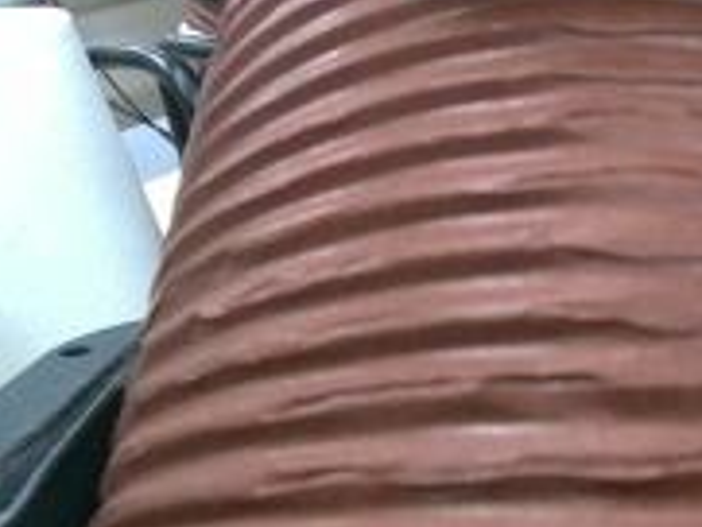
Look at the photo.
Q: From the camera's point of view, is the cup at (618, 404) or the surface at (17, 145) farther away?
A: the surface at (17, 145)
Q: From the camera's point of view, is the surface at (36, 207) or the surface at (649, 486) farther away?
A: the surface at (36, 207)
Q: The surface at (614, 273) — depth (millimeters)?
A: about 42 millimetres
Q: What's the depth to the surface at (347, 63) (millimeters)?
A: about 56 millimetres
Q: Estimate how far from the lens the surface at (494, 521) is. Answer in millimeters.
A: about 36 millimetres
Q: What depth would a depth sensor at the camera report for the surface at (541, 389) (millimeters)?
A: about 41 millimetres
Q: Please give distance of the surface at (614, 273) from the cup at (618, 404). Answer in millimeters.
A: about 7 millimetres
Q: Estimate the real-world distance between the surface at (347, 63) and the surface at (541, 389). Answer in millimeters.
A: about 26 millimetres
